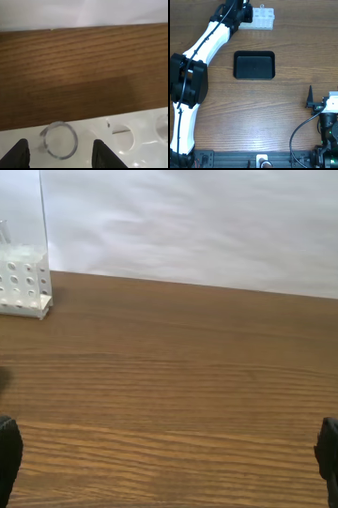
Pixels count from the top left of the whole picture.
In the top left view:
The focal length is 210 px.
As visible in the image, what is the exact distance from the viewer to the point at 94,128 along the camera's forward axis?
5.12 inches

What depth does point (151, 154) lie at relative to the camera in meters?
0.133

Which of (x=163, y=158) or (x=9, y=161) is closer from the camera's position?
(x=9, y=161)

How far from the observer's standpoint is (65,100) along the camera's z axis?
229 mm

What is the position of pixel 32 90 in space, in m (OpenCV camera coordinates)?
(-0.057, 0.008, 0.223)

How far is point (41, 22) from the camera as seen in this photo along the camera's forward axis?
24.5cm

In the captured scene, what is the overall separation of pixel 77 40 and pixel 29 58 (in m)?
0.068

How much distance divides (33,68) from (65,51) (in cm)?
4.7

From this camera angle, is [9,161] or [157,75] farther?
[157,75]

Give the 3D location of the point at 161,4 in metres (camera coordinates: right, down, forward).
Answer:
(0.100, -0.103, 0.276)

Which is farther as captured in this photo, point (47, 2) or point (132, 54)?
point (132, 54)

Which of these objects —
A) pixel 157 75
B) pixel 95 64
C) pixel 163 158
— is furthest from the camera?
pixel 157 75

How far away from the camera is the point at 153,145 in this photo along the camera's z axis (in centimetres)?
13.5

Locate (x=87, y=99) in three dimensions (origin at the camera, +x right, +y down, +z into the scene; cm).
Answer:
(0.3, 1.7, 23.7)

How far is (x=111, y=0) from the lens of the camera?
0.247 m

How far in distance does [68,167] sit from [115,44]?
197 mm

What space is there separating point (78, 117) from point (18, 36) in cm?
12.2

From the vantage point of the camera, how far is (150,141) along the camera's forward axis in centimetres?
13.5

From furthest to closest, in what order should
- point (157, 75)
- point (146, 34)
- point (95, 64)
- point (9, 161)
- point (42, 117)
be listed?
point (146, 34) > point (157, 75) > point (95, 64) > point (42, 117) > point (9, 161)

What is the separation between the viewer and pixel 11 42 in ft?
0.787

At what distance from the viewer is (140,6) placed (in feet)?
0.887

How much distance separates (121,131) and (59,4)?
0.161 m

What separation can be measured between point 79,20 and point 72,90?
9.3cm
